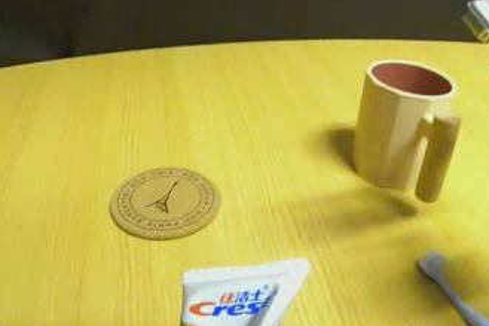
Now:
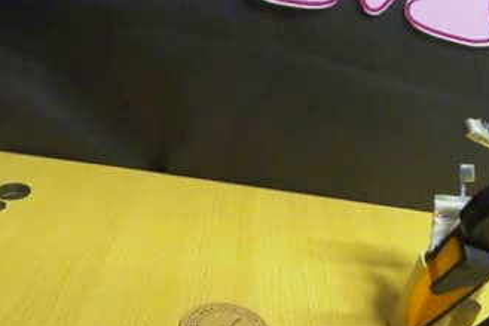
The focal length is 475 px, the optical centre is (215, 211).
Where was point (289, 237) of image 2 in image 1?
[219, 92]
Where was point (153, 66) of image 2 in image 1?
out of view
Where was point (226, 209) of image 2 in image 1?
[145, 78]
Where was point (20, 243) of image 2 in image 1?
out of view
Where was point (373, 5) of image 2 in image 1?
out of view
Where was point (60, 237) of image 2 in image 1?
out of view
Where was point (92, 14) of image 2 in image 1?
out of view
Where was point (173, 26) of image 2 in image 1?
out of view
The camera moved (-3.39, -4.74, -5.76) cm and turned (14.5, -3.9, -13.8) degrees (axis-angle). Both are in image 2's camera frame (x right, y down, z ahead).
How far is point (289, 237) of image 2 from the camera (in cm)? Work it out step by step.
Same point in image 1: (219, 92)
Lens distortion: too large to triangulate
Depth ≈ 61.8 cm
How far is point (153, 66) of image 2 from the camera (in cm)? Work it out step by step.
Same point in image 1: out of view, so can't triangulate
Depth ≈ 61.9 cm
